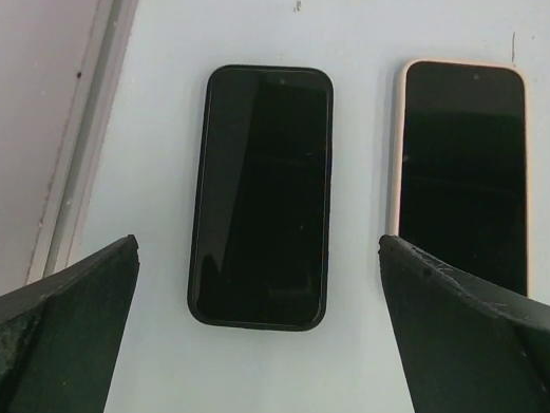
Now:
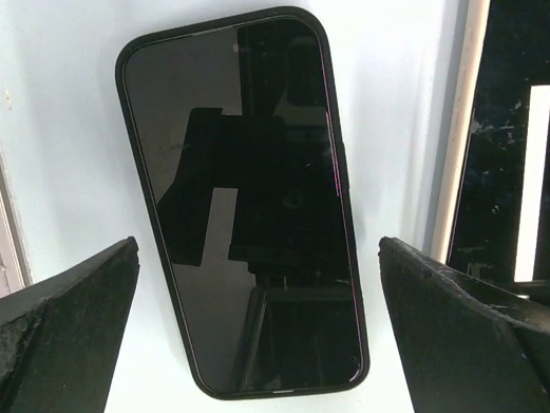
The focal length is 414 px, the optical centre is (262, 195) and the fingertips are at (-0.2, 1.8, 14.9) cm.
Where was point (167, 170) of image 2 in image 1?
[219, 146]
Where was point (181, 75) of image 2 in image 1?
[246, 90]
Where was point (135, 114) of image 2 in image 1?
[211, 107]
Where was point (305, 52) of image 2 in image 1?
[319, 94]
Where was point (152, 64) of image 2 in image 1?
[231, 80]
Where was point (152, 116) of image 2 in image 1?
[222, 110]
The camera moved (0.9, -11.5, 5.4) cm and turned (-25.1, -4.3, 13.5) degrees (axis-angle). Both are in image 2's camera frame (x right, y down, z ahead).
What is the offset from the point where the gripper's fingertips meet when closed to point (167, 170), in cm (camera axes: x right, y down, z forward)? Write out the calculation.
Match in image 1: (219, 146)
Lens distortion: small
Without the rotation = (219, 146) rotated by (25.1, 4.3, -13.5) degrees = (210, -49)
Shift in y = -49 - 170 = -219 px
Pixels from centre = -49 - 195 = -244 px
Depth = (focal length * move down - pixels from centre * move ahead) / shift = (414 * (-11.5) - (-244) * 5.4) / (-219) = (-4761 - (-1317.6)) / (-219) = -3443.4 / (-219) = 15.7 cm
Right of the camera = (x - centre x) * depth / focal length = (167 - 262) * 15.7 / 414 = -3.6 cm
Down from the camera = (y - centre y) * depth / focal length = (170 - 195) * 15.7 / 414 = -0.9 cm
Offset = (right, down, depth) - fingertips = (-3.6, -0.9, 15.7) - (-0.2, 1.8, 14.9) = (-3.4, -2.7, 0.8) cm
Is that point where the fingertips would close? no
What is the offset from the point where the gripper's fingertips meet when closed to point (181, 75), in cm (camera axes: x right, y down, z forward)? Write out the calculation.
Match in image 1: (246, 90)
Lens distortion: small
Without the rotation = (246, 90) rotated by (25.1, 4.3, -13.5) degrees = (222, -136)
Shift in y = -136 - 75 = -211 px
Pixels from centre = -136 - 195 = -331 px
Depth = (focal length * move down - pixels from centre * move ahead) / shift = (414 * (-11.5) - (-331) * 5.4) / (-211) = (-4761 - (-1787.4)) / (-211) = -2973.6 / (-211) = 14.1 cm
Right of the camera = (x - centre x) * depth / focal length = (181 - 262) * 14.1 / 414 = -2.8 cm
Down from the camera = (y - centre y) * depth / focal length = (75 - 195) * 14.1 / 414 = -4.1 cm
Offset = (right, down, depth) - fingertips = (-2.8, -4.1, 14.1) - (-0.2, 1.8, 14.9) = (-2.6, -5.9, -0.8) cm
Is that point where the fingertips would close? no
